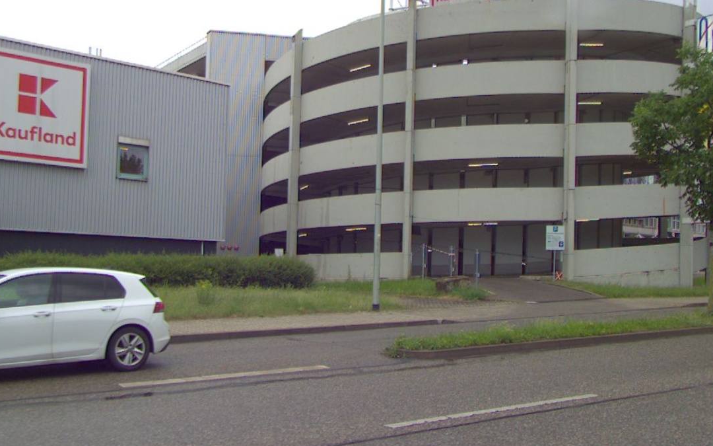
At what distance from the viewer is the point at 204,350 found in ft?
34.0

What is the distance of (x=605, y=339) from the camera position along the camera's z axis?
12.7m

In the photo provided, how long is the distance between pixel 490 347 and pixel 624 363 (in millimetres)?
2264

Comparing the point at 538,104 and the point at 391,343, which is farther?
the point at 538,104

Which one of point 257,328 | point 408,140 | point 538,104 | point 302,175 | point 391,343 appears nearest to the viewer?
point 391,343

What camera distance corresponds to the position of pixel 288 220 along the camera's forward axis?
1415 inches

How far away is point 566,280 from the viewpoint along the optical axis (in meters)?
28.9

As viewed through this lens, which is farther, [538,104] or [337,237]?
[337,237]

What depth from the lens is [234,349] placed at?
10.8m

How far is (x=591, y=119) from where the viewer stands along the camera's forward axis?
125 feet

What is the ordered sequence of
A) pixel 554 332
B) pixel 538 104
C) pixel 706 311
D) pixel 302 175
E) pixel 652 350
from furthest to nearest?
pixel 302 175, pixel 538 104, pixel 706 311, pixel 554 332, pixel 652 350

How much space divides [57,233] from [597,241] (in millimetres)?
28684

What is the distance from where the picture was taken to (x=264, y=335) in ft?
43.2

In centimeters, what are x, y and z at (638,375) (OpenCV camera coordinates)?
(359, 189, 877)

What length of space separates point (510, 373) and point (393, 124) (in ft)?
97.5

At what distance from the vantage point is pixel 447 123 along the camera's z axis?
3208 centimetres

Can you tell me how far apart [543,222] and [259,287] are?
52.3ft

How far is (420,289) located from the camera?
26350mm

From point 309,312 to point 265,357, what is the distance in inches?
253

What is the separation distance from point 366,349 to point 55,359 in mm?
5060

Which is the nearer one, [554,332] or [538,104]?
[554,332]

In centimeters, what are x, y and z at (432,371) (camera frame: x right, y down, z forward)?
(101, 194, 897)

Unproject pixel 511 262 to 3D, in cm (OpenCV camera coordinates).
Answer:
(813, 206, 3577)
